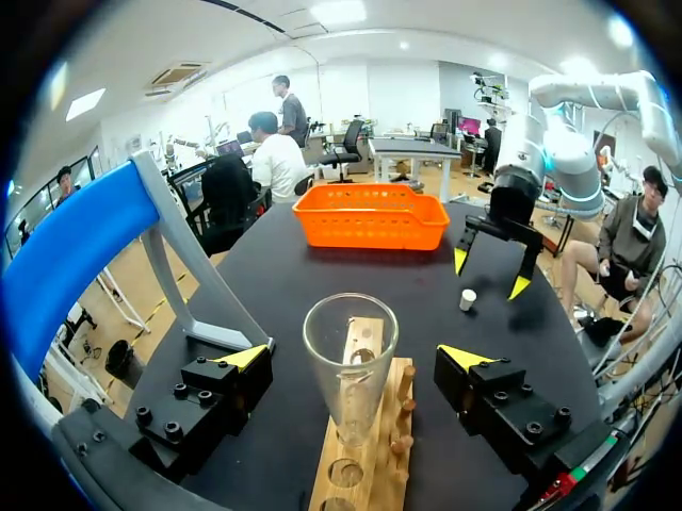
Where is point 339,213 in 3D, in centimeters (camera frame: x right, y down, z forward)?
(-2.2, -9.4, 39.4)

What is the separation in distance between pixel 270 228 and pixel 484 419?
579 millimetres

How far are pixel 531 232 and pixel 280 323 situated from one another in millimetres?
392

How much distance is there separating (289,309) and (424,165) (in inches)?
187.12

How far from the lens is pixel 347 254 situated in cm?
43.4

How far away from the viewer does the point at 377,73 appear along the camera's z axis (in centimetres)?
346.0

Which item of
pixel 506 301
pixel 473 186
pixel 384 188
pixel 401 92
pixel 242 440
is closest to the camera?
pixel 242 440

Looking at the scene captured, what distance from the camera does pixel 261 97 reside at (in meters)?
3.972

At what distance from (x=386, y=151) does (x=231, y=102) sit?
5343 millimetres

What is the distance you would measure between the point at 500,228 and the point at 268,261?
1.393 feet

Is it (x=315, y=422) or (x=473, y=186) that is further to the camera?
(x=473, y=186)

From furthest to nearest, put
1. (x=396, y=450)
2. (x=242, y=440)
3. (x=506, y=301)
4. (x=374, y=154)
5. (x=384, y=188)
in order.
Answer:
(x=374, y=154)
(x=384, y=188)
(x=506, y=301)
(x=242, y=440)
(x=396, y=450)

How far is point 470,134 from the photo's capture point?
3638 millimetres

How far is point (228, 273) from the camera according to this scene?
0.413 m

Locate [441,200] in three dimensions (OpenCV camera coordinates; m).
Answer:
(0.784, -0.573, 1.805)

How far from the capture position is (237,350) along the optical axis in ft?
0.885

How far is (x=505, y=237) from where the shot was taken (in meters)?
0.288

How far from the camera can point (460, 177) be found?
3.506 meters

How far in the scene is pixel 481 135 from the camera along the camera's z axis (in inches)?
149.32

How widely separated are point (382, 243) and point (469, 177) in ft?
13.433

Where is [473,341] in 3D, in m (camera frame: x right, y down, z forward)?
(0.164, 0.101, 0.261)

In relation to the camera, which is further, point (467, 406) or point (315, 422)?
point (315, 422)
